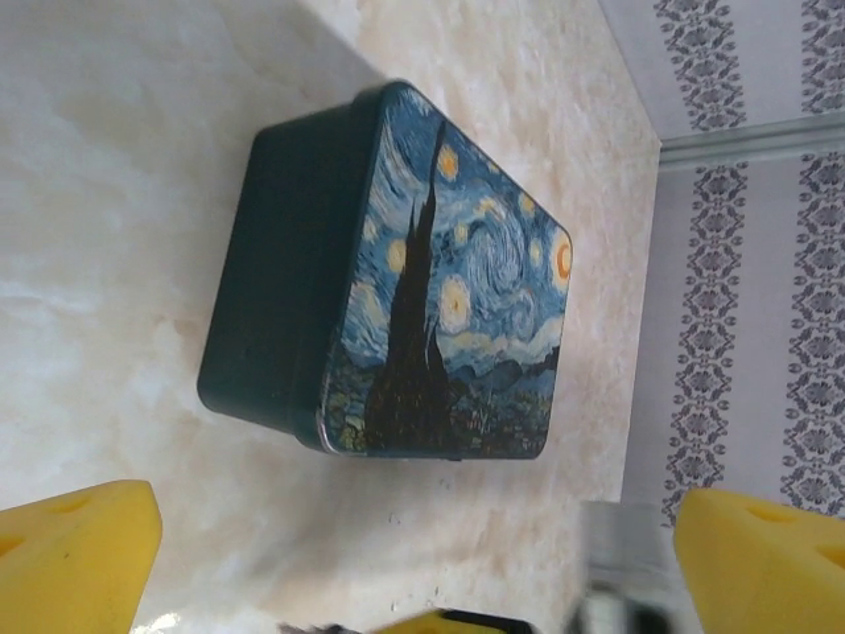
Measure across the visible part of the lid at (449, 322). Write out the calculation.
True size ≈ 12.5 cm
Endpoints: (427, 456), (478, 150)
Apparent size = √((478 − 427)² + (456 − 150)²) = 310 px
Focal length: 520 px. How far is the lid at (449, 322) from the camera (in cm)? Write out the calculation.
Depth = focal length × true size / apparent size = 520 × 12.5 / 310 = 21.0 cm
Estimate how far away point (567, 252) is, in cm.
29.5
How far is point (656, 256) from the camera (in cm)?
80.6
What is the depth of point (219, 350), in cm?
19.7
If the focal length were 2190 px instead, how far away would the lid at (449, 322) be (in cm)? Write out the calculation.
Depth = focal length × true size / apparent size = 2190 × 12.5 / 310 = 88.3 cm
